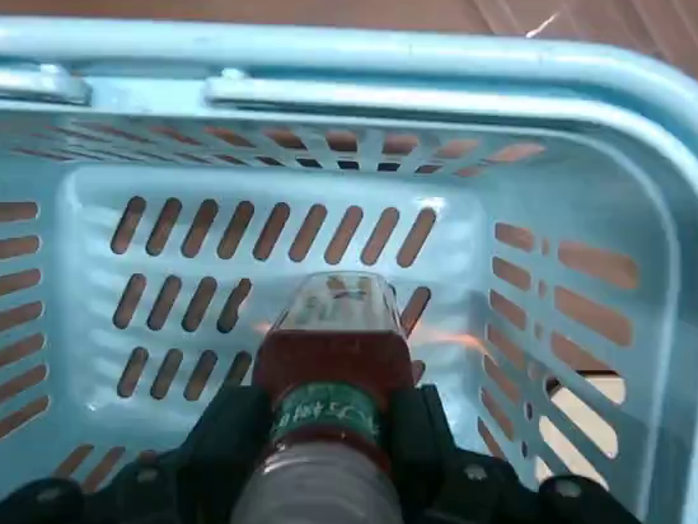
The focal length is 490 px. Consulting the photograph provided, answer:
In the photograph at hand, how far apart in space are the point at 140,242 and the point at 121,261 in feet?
0.057

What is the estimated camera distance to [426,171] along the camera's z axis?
0.262m

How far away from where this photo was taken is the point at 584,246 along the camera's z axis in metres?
0.178

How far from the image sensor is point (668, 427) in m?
0.138

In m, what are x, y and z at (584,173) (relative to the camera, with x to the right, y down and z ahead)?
(0.075, -0.028, 0.153)

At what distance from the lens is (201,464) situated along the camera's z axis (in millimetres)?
110

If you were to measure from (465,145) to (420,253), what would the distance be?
141 millimetres

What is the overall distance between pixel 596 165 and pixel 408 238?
0.161 m

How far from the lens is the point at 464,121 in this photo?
124 mm

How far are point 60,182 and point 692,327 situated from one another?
0.314 meters

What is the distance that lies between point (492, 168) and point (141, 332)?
0.762 feet

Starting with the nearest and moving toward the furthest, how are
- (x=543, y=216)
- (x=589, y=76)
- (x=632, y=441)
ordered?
(x=589, y=76) → (x=632, y=441) → (x=543, y=216)

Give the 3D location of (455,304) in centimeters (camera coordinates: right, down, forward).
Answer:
(6.6, 2.6, 30.2)

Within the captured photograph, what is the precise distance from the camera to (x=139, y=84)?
0.124 meters

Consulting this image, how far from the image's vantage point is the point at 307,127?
5.61 inches

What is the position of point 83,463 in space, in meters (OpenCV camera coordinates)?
(-0.154, 0.117, 0.288)

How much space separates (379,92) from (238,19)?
20.6 cm

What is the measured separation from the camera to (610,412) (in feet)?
0.537

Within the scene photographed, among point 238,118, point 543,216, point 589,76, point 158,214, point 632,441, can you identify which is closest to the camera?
point 589,76

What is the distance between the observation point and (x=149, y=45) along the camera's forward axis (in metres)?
0.114

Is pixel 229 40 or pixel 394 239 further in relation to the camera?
pixel 394 239

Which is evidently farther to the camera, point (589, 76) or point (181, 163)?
point (181, 163)

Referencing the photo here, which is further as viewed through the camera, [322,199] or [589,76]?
[322,199]
